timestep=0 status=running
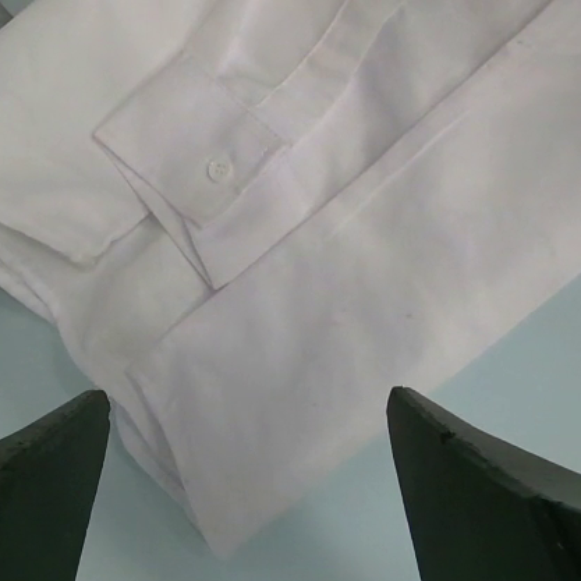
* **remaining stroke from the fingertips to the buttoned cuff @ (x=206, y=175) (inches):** 5.2
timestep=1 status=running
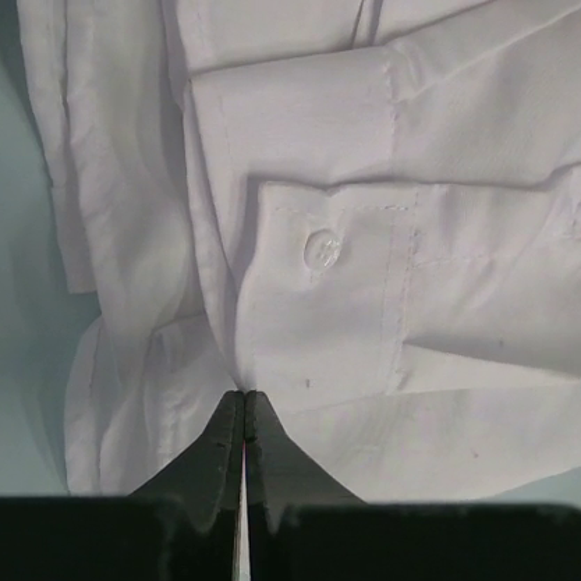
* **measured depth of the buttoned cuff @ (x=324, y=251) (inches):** 5.9
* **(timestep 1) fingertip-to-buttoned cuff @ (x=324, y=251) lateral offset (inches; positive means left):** -0.9
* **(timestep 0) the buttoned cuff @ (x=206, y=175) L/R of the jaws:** left
